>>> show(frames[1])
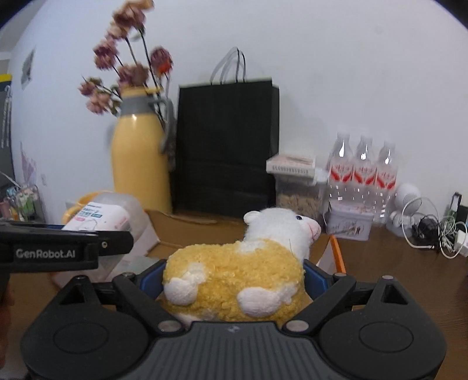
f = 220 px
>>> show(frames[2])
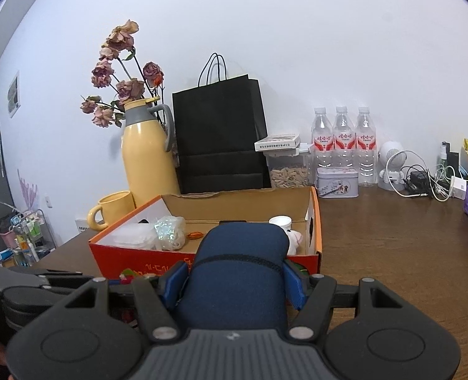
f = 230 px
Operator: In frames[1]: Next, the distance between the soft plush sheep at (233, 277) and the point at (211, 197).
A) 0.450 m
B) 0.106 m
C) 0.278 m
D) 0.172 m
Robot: A
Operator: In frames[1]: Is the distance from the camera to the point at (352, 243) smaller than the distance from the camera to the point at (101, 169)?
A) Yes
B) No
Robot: A
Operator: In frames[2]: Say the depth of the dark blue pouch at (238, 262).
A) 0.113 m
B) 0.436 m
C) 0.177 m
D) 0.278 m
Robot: A
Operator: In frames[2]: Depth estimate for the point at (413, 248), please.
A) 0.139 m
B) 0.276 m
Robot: B
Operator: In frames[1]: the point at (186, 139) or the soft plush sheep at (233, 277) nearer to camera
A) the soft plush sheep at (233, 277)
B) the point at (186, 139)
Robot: A
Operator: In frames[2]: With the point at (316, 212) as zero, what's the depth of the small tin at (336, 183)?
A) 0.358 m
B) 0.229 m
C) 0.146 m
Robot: B
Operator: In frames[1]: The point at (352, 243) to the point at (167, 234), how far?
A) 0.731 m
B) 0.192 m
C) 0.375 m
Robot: C
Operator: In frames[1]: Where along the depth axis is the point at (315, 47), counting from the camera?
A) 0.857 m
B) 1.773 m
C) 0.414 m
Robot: C
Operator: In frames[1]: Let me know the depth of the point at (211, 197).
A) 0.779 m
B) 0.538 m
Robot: B
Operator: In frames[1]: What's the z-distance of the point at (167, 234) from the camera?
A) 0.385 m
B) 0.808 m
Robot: A
